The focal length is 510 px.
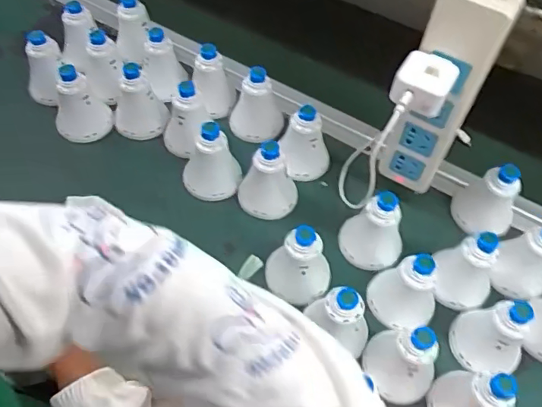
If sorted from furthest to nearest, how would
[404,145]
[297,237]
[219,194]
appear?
[219,194]
[404,145]
[297,237]

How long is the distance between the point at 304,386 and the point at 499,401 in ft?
0.669

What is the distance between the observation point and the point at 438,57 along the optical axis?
1.345 ft

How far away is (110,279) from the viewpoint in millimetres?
265

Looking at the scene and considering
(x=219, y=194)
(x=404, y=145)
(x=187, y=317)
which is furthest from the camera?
(x=219, y=194)

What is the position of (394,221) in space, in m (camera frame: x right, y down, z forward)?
(0.117, 0.017, 0.483)

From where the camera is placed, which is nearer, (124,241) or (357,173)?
(124,241)

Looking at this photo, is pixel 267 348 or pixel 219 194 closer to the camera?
pixel 267 348

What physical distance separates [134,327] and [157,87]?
425 millimetres

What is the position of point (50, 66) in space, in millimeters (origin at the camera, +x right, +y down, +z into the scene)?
(-268, -167, 618)

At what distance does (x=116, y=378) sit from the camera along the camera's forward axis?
38.9 cm

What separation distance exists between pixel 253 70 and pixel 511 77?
0.388 m

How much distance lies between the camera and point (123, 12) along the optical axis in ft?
2.128

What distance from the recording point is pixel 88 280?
0.262 meters

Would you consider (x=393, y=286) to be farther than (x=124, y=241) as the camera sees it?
Yes

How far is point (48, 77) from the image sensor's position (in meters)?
0.629

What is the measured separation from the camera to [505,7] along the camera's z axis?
0.366 meters

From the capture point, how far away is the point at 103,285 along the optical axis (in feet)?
0.867

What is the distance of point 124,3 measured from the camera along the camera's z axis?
647 millimetres

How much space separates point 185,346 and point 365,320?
255 mm

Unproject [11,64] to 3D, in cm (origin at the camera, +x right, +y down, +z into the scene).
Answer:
(-35.8, -19.1, 70.2)

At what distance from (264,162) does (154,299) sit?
26.9 cm

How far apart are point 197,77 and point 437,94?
1.032 ft
